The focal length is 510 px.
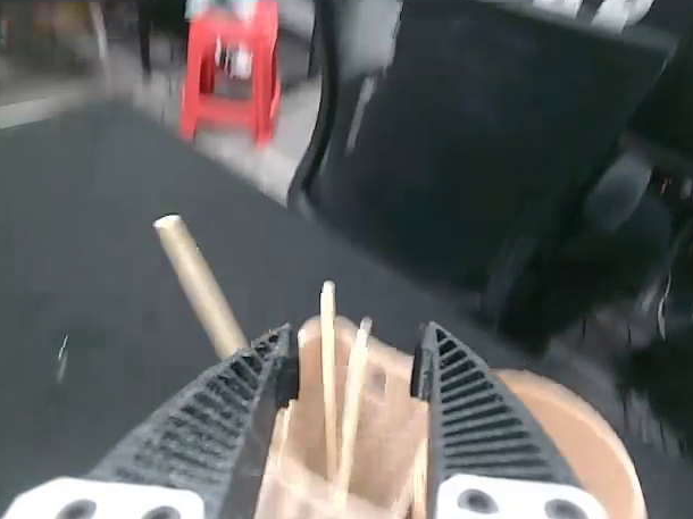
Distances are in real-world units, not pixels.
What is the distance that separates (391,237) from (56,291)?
0.49m

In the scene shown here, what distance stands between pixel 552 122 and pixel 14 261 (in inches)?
21.53

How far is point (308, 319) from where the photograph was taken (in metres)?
0.43

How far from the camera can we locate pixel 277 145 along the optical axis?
1884 millimetres

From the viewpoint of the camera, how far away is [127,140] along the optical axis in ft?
1.83

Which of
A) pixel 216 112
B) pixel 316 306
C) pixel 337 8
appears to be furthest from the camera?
pixel 216 112

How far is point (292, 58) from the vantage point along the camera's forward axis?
92.06 inches

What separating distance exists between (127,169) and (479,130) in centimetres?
40.1

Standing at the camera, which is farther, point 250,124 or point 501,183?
point 250,124

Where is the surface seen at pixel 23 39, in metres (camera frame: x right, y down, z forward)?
(-1.293, -0.882, 2.021)

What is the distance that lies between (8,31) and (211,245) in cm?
214.1

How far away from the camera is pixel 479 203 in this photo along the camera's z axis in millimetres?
689

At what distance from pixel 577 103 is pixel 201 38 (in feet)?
4.58

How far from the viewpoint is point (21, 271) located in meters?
0.42

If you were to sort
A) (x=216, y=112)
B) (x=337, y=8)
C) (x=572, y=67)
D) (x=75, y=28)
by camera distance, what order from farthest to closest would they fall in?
(x=75, y=28)
(x=216, y=112)
(x=337, y=8)
(x=572, y=67)

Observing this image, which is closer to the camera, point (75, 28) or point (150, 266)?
point (150, 266)

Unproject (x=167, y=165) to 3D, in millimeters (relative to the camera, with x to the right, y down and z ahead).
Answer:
(-188, -99, 538)

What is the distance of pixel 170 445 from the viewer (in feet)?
0.28

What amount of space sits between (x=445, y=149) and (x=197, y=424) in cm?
61.7

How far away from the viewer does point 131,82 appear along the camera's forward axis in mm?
1929

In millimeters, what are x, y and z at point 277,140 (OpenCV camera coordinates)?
(-256, -444, 1906)

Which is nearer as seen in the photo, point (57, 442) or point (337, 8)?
point (57, 442)

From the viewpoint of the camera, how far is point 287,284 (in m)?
0.45
